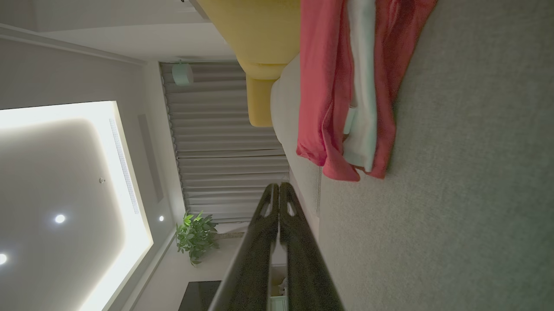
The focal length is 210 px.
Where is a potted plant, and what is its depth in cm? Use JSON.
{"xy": [197, 231], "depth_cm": 338.2}
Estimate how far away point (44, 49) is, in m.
1.729
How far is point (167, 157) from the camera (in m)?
3.633
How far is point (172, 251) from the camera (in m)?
3.518
